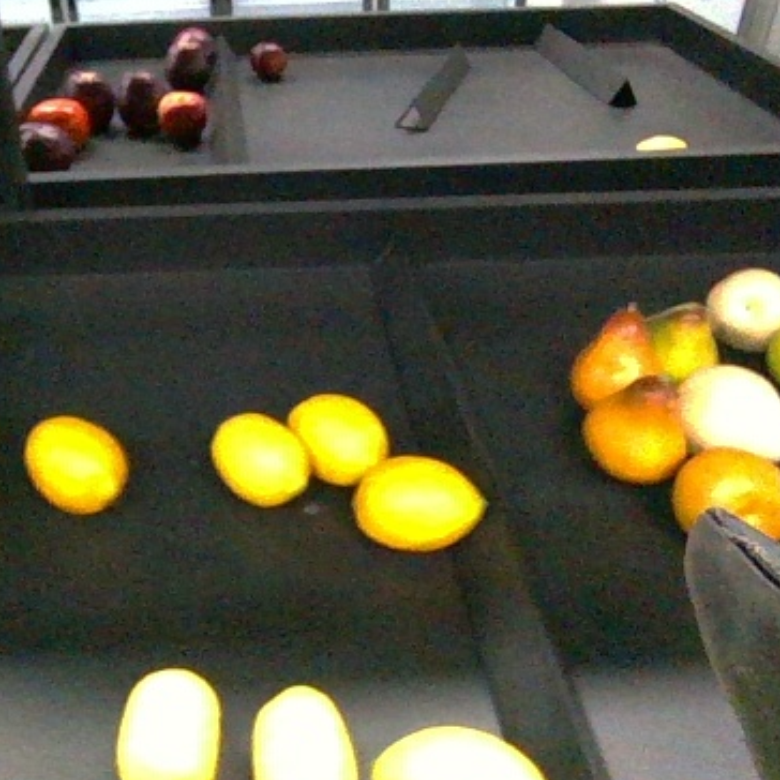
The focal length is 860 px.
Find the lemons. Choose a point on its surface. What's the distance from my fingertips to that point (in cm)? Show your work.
Where the fingertips would meet: at (333, 534), depth ≈ 10.0 cm
Lemons: at (418, 502), depth ≈ 60.8 cm
Ahead = object depth - fingertip depth = 60.8 - 10.0 = 50.8 cm
Right of the fingertips ≈ 10.1 cm
Down from the fingertips ≈ 9.2 cm
Straight-line distance = sqrt(ahead^2 + right^2 + down^2) = sqrt(50.8^2 + 10.1^2 + 9.2^2) = 52.6 cm
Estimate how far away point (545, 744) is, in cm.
46.1
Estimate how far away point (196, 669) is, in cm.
56.9
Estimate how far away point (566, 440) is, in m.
0.735
